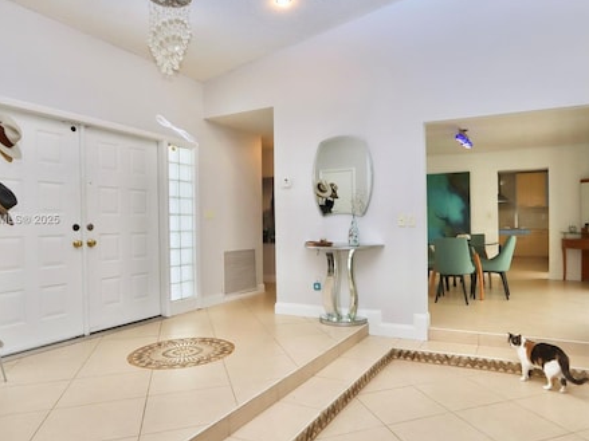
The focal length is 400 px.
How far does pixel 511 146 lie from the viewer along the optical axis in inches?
251

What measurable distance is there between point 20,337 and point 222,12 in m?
3.22

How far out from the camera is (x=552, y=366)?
8.92 feet

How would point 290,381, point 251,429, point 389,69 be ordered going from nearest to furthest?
point 251,429
point 290,381
point 389,69

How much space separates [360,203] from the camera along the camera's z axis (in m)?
4.06

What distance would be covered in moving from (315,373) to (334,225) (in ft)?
5.44

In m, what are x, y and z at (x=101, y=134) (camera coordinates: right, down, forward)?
(-1.85, -0.83, 4.01)

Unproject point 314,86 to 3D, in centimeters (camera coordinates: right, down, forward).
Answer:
(22, -144, 434)

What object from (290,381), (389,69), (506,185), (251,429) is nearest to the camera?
(251,429)

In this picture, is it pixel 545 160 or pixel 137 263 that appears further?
pixel 545 160

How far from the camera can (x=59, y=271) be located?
3650 millimetres

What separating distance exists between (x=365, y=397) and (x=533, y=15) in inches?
133

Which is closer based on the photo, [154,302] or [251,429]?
[251,429]

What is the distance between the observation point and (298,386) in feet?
9.21

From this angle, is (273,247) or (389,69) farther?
(273,247)

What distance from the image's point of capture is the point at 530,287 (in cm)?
580

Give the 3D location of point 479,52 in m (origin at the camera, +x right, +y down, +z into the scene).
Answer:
(1.65, -1.49, 3.50)

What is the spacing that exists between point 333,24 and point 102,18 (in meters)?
2.13

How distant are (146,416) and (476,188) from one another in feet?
21.2

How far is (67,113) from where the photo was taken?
11.9ft

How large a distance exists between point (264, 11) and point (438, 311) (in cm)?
357

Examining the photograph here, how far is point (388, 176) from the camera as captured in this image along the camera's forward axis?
392 cm

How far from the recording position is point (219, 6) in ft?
11.7
